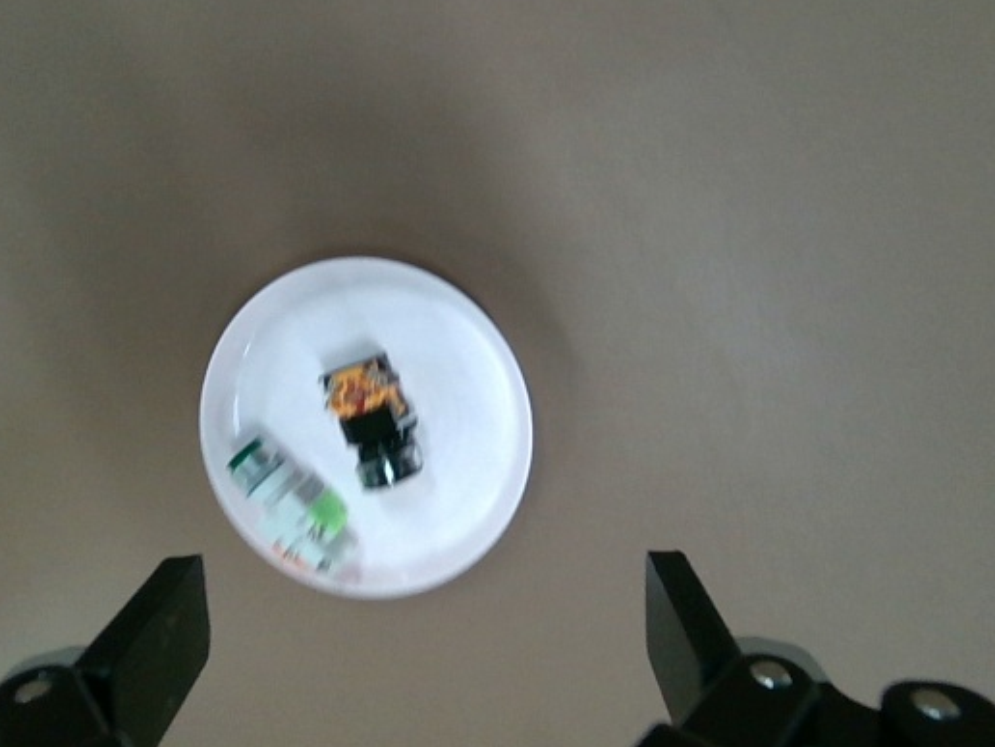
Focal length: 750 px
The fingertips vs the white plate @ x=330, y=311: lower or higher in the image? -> lower
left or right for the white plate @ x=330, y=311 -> left
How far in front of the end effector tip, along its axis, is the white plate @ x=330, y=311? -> roughly 24.6 centimeters
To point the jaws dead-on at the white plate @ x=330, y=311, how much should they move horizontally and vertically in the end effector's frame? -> left by 6.5 centimeters, up by 2.2 centimeters
